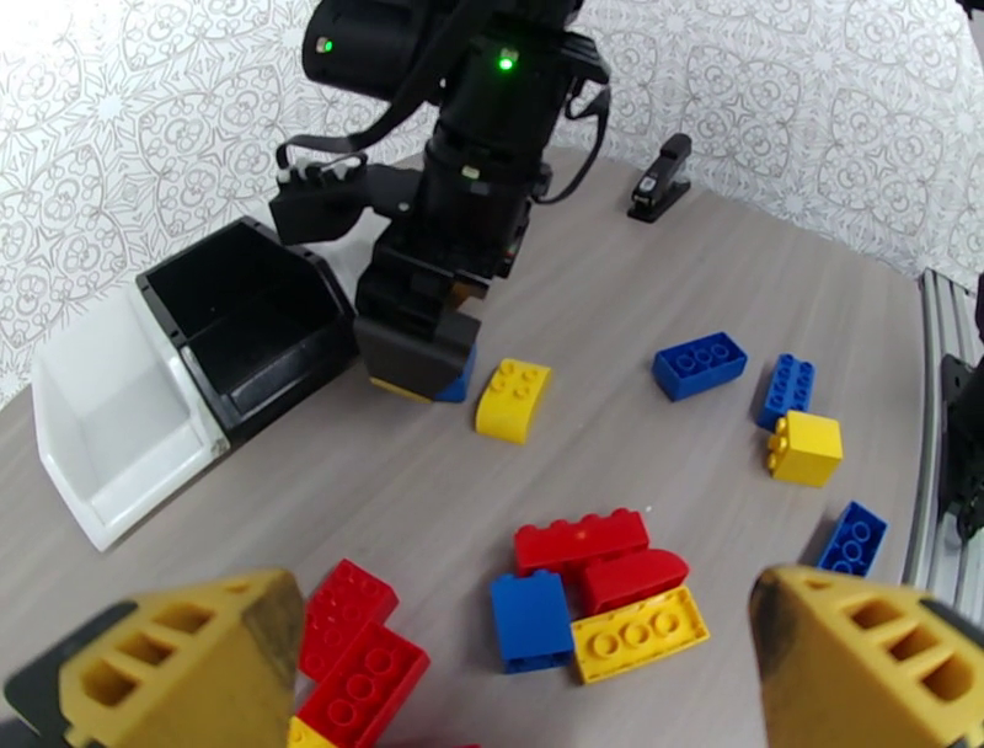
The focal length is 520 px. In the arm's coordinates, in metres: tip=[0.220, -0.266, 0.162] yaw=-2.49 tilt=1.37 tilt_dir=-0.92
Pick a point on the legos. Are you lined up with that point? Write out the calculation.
Legos: at (579, 539)
Spot straight below the gripper: (521, 723)
Error right in the picture: about 0.027 m
Error up in the picture: about 0.085 m
Picture right, in the arm's axes = (cos(yaw), sin(yaw)) = (cos(-2.49), sin(-2.49)) = (-0.795, -0.606)
Picture up, in the arm's axes = (-sin(yaw), cos(yaw)) = (0.606, -0.795)
Move = error right * picture right + error up * picture up = 0.027 * (-0.795, -0.606) + 0.085 * (0.606, -0.795) = (0.030, -0.084) m
New position = tip + move = (0.220, -0.266) + (0.030, -0.084) = (0.250, -0.350) m
Length of the move = sqrt(0.030^2 + (-0.084)^2) = 0.089 m
Lined up (within 0.02 m)? 0.089 >= 0.02, so no
